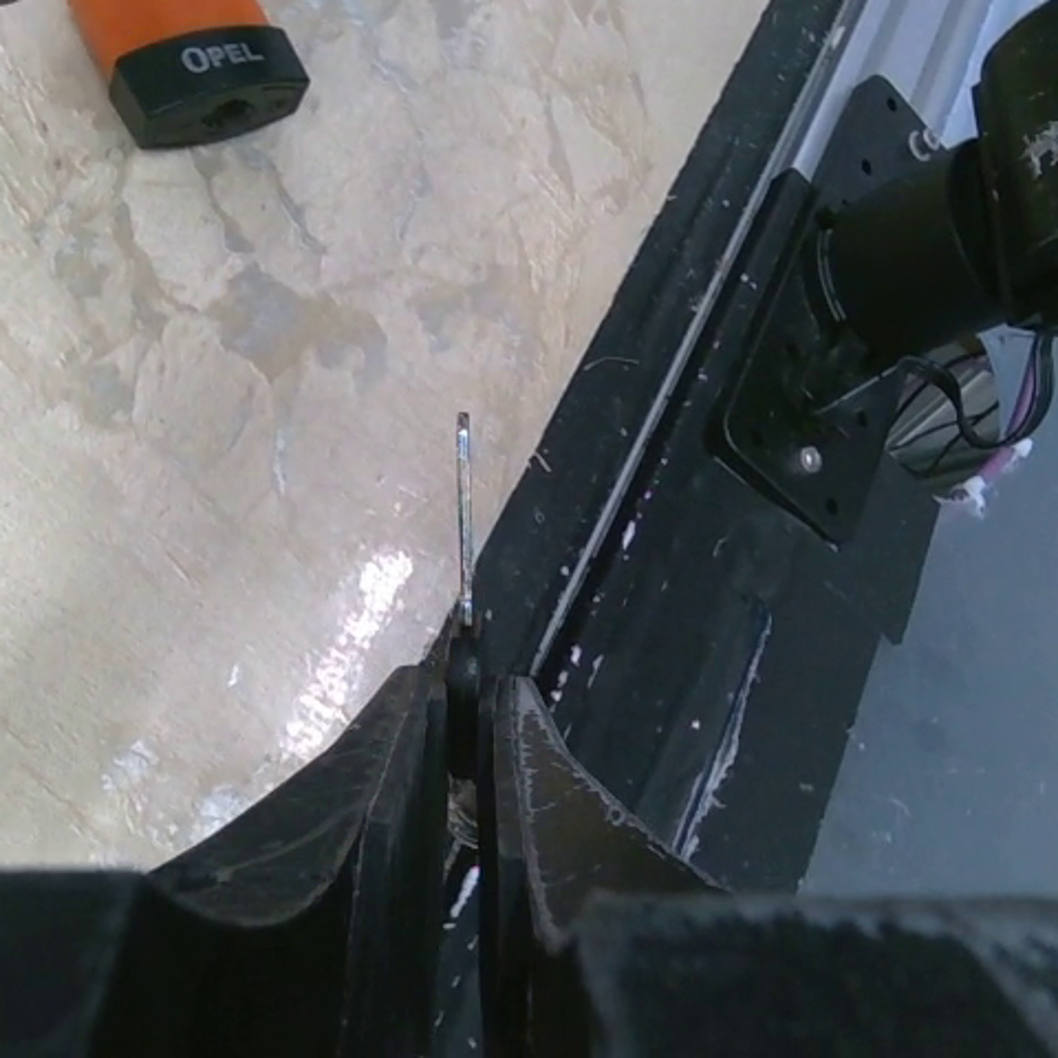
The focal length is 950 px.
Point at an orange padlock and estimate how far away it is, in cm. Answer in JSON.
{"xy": [201, 67], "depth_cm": 22.3}
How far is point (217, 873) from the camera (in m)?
0.071
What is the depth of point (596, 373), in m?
0.305
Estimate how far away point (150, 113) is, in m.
0.219
